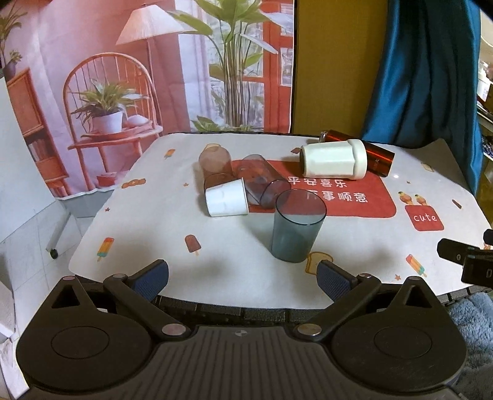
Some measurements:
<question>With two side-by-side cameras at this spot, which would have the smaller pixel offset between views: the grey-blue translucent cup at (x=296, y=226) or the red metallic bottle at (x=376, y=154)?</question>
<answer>The red metallic bottle</answer>
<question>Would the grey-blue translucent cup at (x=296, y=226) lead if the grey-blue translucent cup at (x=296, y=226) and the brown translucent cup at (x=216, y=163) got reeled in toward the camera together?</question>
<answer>Yes</answer>
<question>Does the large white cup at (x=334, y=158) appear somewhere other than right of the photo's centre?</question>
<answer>No</answer>
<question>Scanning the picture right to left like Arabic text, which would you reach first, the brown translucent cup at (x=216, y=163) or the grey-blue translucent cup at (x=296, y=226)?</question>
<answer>The grey-blue translucent cup</answer>
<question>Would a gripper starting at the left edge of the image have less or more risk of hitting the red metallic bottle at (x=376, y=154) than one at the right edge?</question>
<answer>Less</answer>
